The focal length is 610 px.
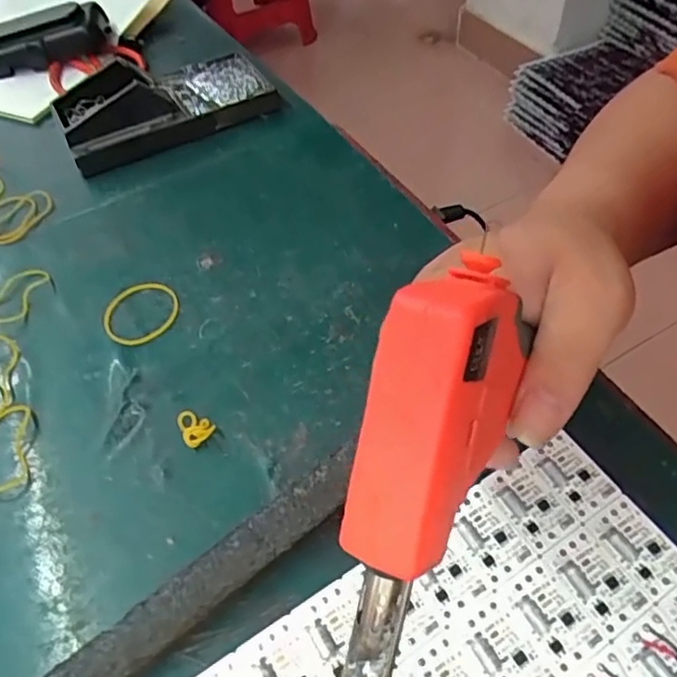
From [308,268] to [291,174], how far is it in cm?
9.5

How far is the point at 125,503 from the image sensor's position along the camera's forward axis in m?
0.29

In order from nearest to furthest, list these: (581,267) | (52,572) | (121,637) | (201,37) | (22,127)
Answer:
1. (581,267)
2. (121,637)
3. (52,572)
4. (22,127)
5. (201,37)

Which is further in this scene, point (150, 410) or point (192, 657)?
point (150, 410)

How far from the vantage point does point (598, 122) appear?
36.6 centimetres

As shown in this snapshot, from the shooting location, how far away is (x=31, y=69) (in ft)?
1.81

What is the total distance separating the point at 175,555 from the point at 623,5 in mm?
2071

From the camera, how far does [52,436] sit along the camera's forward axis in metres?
0.32

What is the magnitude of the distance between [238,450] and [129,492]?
2.19 inches

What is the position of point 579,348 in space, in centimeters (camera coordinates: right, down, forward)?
(8.3, 0.3, 21.0)

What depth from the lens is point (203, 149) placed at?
46.1 cm

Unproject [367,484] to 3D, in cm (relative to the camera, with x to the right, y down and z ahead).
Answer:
(0.8, 4.1, 17.4)

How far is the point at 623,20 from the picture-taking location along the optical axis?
1.80 meters

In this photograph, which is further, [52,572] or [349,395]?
[349,395]

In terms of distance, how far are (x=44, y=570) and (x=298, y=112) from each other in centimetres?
35.6

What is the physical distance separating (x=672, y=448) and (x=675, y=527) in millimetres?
42

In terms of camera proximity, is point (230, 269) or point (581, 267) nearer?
point (581, 267)

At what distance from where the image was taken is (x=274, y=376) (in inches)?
13.04

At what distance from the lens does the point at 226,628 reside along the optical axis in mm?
254

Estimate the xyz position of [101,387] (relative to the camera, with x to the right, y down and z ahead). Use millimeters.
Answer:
(-129, 27, 334)

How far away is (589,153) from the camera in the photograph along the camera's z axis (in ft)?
1.05

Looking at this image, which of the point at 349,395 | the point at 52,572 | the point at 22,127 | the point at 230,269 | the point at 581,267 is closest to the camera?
the point at 581,267

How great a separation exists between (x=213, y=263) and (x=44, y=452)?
0.15 metres
